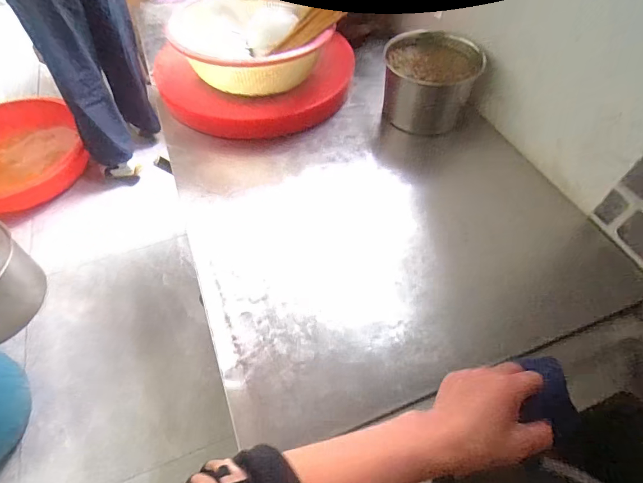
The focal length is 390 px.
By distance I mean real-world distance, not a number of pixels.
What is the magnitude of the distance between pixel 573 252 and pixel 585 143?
6.55 inches

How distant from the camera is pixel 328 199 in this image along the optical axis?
2.154ft

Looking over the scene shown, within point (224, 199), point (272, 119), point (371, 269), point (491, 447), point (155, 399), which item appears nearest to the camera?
point (491, 447)

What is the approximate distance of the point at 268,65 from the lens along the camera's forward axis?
65.9cm

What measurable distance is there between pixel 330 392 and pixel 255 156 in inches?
17.26

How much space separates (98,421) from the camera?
1162 mm

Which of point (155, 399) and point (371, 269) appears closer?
point (371, 269)

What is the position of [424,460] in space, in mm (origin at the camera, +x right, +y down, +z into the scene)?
(84, 179, 317)

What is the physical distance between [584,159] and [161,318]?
124.4 centimetres

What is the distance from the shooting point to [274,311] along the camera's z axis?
0.53 m

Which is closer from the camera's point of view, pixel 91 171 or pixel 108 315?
pixel 108 315

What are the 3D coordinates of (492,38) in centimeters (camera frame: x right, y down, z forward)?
(29.3, -34.8, 66.4)

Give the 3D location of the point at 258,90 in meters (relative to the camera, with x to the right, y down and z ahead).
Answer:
(-0.113, -0.272, 0.696)

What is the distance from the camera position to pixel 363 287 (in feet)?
1.81

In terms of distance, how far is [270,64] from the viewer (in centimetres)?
65.8

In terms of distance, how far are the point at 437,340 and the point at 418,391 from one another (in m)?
0.08

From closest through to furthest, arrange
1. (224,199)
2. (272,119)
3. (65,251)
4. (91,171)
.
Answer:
(224,199) < (272,119) < (65,251) < (91,171)

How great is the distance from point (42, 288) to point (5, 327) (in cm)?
17.4

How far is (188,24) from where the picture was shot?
71.7 centimetres

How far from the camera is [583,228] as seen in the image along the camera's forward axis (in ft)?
2.00

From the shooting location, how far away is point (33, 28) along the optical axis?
1.30m

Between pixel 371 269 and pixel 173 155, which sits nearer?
pixel 371 269

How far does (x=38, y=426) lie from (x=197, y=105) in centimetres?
109.2
